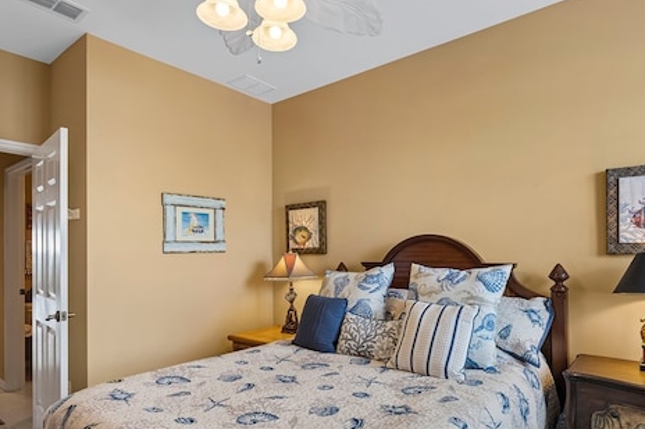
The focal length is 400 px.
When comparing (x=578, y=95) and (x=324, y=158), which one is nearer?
(x=578, y=95)

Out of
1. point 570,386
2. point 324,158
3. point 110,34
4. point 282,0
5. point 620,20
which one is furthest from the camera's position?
point 324,158

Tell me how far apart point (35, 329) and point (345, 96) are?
305 centimetres

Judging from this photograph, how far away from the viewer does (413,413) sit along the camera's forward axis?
1.45 metres

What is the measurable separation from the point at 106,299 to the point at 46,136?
1.42 m

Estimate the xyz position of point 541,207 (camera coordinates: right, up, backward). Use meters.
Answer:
(1.34, 0.04, -2.44)

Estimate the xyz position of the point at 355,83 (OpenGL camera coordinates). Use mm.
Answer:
(276, 1072, -3452)

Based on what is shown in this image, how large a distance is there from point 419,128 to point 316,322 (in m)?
1.61

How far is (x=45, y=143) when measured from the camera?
291 centimetres

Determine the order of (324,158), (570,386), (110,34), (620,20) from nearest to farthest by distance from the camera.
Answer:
(570,386) → (620,20) → (110,34) → (324,158)

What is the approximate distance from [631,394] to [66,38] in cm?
388

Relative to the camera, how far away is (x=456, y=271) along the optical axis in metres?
2.38

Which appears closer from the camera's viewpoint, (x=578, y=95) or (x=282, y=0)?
(x=282, y=0)

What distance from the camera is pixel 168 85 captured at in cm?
326

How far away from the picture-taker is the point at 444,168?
2.88m

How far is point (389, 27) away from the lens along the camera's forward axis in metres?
2.75

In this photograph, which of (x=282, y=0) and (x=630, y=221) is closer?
(x=282, y=0)

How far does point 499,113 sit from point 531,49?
41 cm

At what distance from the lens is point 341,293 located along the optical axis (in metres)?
2.65

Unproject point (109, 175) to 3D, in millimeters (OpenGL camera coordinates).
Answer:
(-1460, 257, -2845)

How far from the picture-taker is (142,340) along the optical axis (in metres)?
2.90

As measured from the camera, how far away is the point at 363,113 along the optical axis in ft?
11.1

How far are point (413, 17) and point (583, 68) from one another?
1.04 metres
